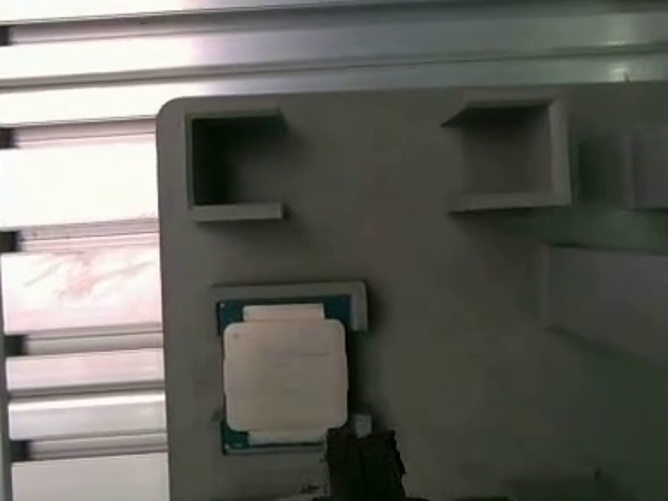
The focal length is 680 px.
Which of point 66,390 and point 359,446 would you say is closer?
point 359,446

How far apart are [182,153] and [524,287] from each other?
0.447ft

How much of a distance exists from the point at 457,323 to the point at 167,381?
0.11 m

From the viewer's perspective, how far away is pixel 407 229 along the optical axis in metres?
0.26

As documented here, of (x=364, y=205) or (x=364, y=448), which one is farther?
(x=364, y=205)

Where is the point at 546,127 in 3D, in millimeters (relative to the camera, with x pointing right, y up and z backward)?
(70, 40, -223)

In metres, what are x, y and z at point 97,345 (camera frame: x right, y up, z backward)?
(-0.091, -0.036, -0.261)

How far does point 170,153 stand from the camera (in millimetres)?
252

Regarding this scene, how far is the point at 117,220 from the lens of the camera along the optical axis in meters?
0.26

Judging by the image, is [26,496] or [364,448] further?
[26,496]

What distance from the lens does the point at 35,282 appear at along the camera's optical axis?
0.849ft

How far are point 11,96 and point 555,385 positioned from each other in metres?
0.24

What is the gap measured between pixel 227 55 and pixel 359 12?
5.4cm

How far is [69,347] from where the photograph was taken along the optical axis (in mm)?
261

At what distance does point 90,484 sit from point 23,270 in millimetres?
86

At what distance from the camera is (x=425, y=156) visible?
256 millimetres

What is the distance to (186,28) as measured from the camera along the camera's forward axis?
257 mm

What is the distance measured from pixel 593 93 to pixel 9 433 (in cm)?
25.9

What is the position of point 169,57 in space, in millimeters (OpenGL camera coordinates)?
(-64, 75, -257)

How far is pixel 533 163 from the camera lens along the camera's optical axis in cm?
23.8

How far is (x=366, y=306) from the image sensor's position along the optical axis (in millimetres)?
246
